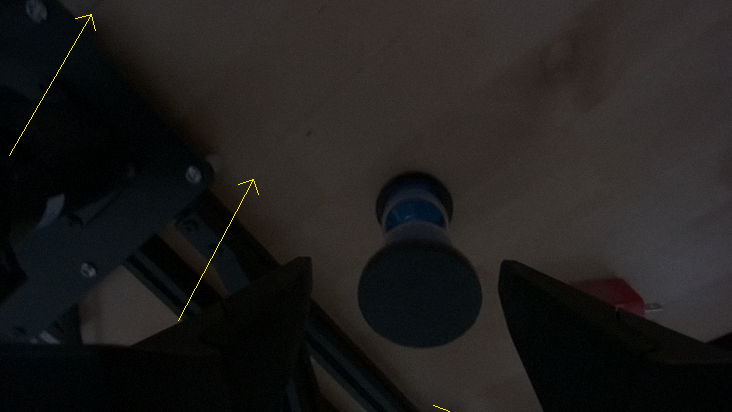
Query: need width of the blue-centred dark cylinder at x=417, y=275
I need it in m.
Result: 0.035 meters
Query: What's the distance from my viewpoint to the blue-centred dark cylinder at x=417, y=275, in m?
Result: 0.129 meters
